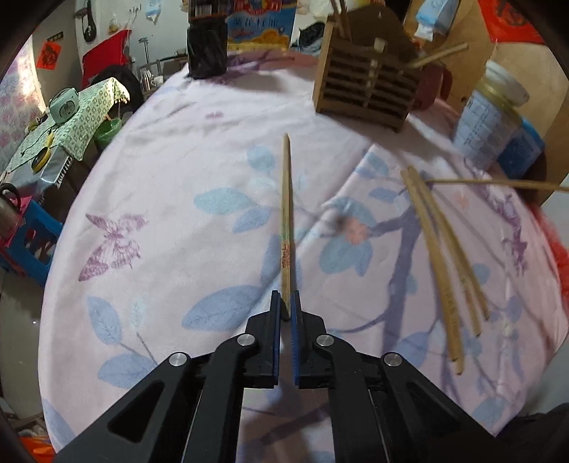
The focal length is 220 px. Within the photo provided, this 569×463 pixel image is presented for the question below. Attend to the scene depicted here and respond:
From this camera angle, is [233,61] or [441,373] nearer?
[441,373]

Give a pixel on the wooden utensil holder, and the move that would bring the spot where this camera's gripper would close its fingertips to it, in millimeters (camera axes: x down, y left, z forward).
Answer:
[366,89], offset (-241, -109, 98)

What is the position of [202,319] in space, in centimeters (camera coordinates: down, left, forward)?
(4.7, 5.1, 12.1)

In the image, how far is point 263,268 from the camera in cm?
14.4

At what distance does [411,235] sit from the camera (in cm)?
17.8

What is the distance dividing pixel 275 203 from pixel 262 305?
0.081 metres

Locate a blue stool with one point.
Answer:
[30,242]

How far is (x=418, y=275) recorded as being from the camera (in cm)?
15.8

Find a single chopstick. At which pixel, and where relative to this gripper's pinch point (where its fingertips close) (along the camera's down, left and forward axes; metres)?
[286,213], offset (-0.057, -0.001, 0.039)

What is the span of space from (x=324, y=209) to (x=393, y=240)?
0.215 feet

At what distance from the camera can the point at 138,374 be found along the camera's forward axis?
0.309ft

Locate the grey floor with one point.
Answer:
(17,310)

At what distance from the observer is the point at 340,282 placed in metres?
0.146

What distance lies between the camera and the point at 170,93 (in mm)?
265

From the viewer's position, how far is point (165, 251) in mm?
140

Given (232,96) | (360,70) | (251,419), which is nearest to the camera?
(251,419)

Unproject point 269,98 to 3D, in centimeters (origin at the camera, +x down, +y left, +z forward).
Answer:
(-21.6, 2.4, 27.8)

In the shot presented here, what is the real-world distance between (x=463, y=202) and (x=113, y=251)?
392mm

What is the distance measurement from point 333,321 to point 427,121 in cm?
46.2

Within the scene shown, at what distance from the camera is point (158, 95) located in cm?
25.8

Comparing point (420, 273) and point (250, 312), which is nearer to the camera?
point (250, 312)
